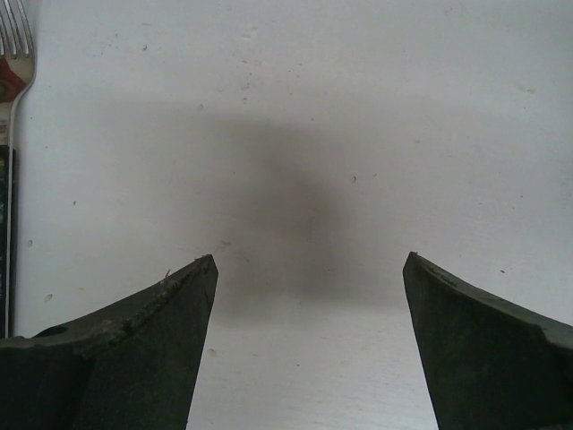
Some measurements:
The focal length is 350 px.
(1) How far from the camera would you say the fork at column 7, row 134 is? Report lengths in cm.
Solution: 19.8 centimeters
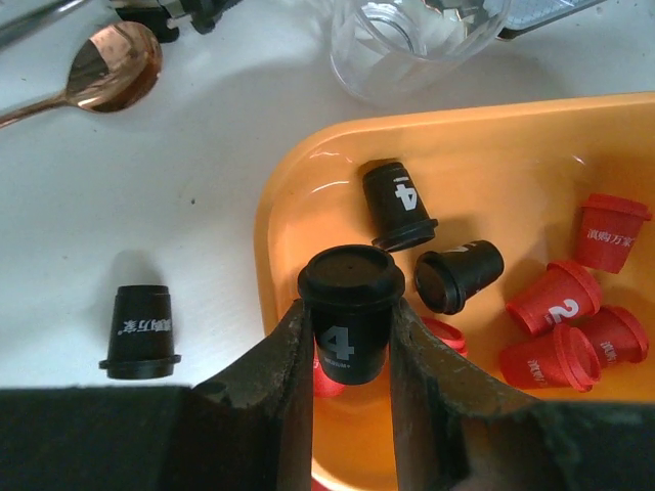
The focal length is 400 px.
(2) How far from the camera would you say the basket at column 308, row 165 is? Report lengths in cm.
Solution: 17.8 centimeters
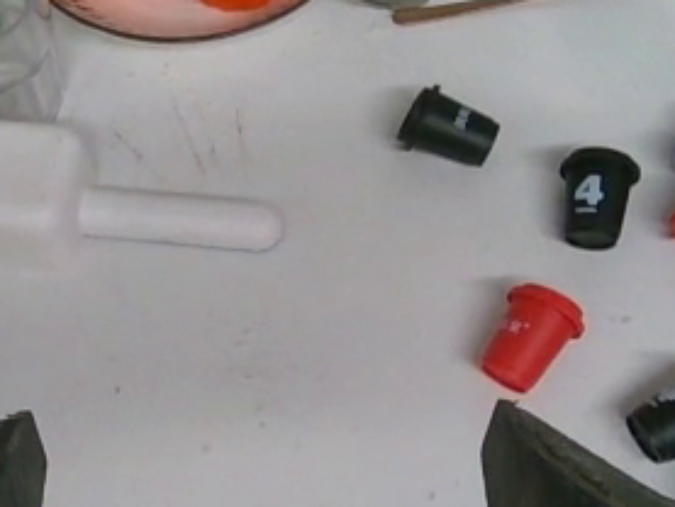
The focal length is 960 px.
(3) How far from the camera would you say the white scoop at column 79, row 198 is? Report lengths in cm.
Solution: 46.3 centimeters
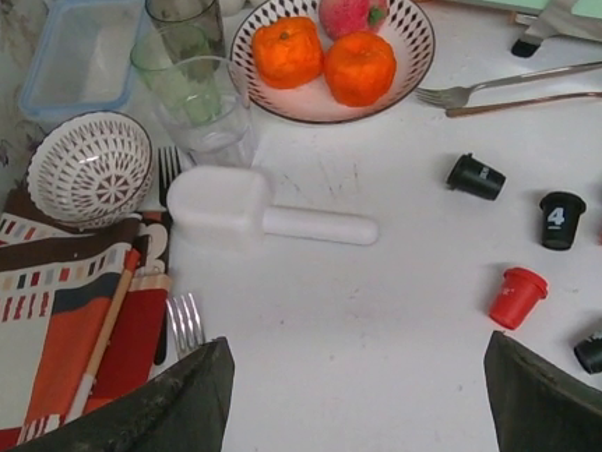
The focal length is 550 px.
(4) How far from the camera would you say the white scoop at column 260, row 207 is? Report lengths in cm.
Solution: 47.4 centimeters
